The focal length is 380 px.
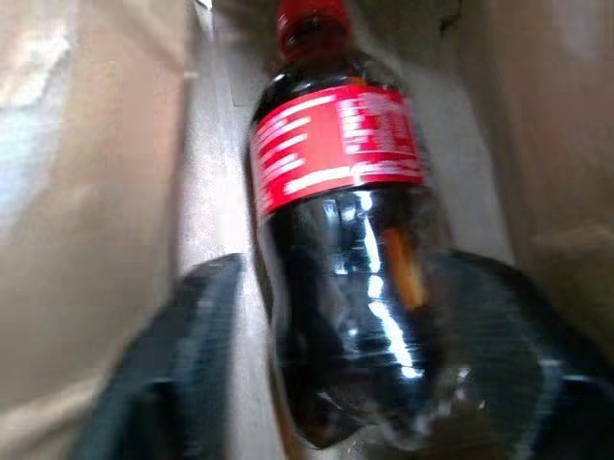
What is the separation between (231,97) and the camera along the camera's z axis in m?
0.160

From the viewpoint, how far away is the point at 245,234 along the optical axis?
13.9cm

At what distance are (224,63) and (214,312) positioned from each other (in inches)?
4.96

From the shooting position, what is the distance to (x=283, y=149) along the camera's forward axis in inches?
4.27

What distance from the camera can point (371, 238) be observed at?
0.320 ft

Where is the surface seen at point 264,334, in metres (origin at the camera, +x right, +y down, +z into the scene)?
(-0.012, 0.034, 0.121)

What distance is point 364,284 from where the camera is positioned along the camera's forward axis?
0.095m

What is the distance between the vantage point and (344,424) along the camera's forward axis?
9.3cm

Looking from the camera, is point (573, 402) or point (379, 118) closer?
point (573, 402)

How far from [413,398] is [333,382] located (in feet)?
0.061

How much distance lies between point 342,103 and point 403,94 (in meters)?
0.025

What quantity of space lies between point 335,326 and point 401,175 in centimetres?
4.4

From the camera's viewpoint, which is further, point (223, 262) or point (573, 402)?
point (223, 262)

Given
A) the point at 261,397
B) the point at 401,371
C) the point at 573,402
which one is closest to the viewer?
the point at 573,402

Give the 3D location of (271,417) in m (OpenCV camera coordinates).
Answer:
(-0.009, 0.058, 0.116)

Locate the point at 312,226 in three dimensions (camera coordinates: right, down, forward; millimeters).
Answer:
(3, -1, 101)

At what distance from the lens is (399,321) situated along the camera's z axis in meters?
0.090

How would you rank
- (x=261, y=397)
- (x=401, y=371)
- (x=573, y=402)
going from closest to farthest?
(x=573, y=402), (x=401, y=371), (x=261, y=397)

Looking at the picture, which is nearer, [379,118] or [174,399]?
[174,399]

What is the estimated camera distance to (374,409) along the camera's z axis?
0.087 m

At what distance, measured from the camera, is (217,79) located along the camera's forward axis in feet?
0.526

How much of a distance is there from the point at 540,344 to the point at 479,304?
0.060ft

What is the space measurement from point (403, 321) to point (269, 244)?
0.143ft
